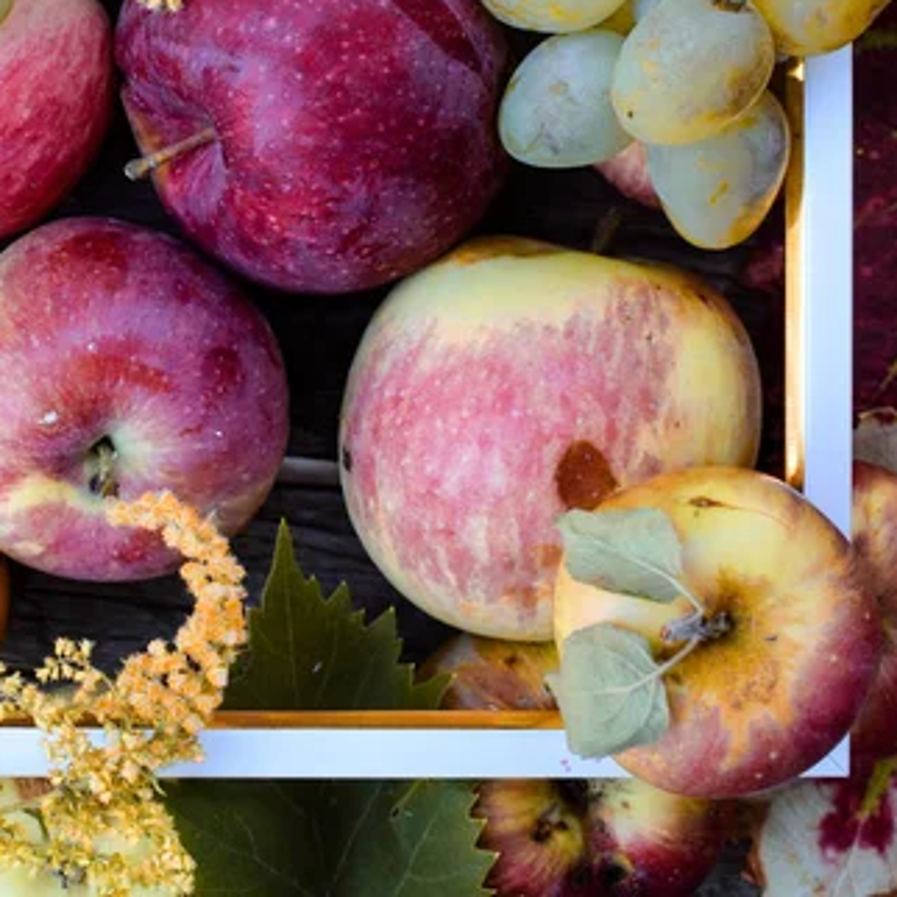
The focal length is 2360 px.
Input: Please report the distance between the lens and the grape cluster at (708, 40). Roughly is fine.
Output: Around 14 in.
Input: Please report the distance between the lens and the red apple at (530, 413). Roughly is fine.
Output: Around 17 in.
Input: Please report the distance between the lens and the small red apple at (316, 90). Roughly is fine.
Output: Around 16 in.
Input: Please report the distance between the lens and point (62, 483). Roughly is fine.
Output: Around 17 in.
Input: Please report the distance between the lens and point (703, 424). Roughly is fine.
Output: Around 17 in.
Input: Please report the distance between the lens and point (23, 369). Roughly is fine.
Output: Around 17 in.
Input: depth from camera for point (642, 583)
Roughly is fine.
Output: Around 15 in.
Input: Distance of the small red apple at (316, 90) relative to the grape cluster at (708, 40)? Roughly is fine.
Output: Around 3 in.
